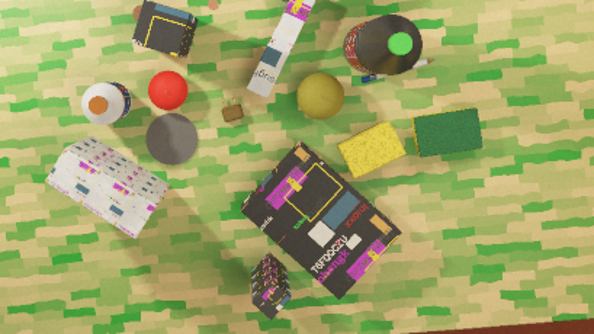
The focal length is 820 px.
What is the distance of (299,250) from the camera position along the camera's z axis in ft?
4.626

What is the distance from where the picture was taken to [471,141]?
1.442 meters

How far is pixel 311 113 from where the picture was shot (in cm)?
139.1

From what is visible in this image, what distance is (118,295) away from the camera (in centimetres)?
147.1

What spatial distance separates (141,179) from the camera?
1347mm

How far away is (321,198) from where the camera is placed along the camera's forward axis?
140.1 cm

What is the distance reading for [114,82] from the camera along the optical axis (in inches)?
55.51

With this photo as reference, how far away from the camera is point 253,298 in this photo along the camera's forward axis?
129.9 centimetres
